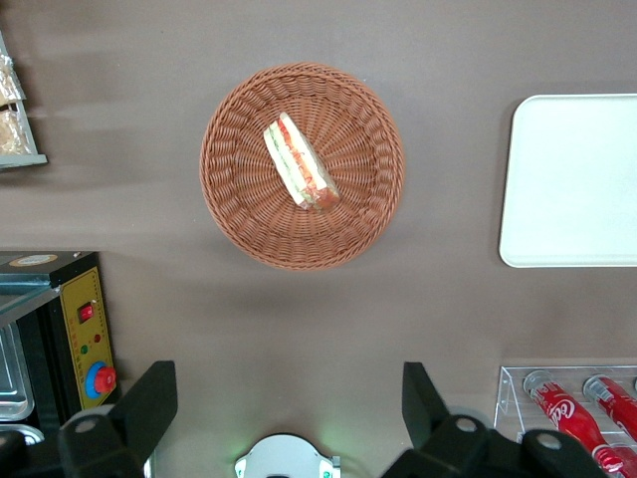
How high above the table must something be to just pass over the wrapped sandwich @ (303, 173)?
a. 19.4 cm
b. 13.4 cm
b
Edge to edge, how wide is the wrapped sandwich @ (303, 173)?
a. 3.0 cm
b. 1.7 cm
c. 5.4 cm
c
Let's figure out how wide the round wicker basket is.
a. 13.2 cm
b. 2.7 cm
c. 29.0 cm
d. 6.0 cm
c
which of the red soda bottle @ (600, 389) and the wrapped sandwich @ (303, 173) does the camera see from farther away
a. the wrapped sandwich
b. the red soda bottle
b
